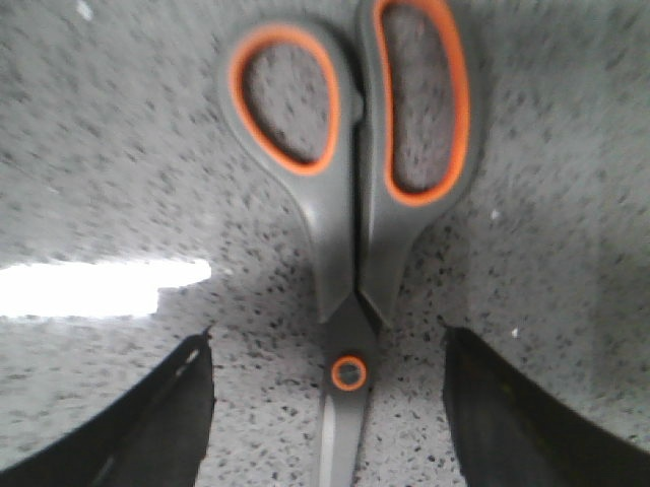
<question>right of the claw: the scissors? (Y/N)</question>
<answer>Y</answer>
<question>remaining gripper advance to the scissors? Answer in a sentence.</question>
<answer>Along the tool axis, the scissors sit beyond the tool tip by 39mm.</answer>
